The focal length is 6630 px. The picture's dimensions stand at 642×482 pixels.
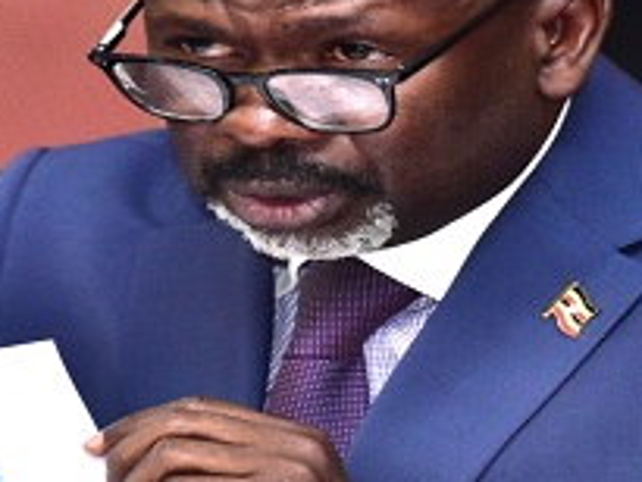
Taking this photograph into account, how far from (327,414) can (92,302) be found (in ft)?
1.36

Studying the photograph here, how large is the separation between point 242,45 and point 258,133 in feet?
0.24

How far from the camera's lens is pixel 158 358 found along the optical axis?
520cm

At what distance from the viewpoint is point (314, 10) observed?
4.79m

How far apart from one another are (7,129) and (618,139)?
4.81 meters

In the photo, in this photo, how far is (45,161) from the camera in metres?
5.65

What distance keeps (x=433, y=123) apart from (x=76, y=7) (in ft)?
16.6

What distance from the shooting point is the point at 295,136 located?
4817mm

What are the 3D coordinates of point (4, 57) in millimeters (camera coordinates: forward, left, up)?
(10001, 477, 276)

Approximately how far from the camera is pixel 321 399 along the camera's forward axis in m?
5.00

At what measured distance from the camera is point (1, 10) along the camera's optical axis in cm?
1008

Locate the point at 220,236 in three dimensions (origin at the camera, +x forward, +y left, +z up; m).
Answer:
(5.29, 0.08, 0.00)

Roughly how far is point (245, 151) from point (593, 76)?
48 cm

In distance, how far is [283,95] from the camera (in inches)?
188

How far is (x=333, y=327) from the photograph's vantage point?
5.06 metres

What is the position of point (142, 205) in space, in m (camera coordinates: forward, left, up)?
(5.49, 0.15, 0.03)

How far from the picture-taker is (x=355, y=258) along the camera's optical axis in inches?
200

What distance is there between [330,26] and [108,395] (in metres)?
0.57
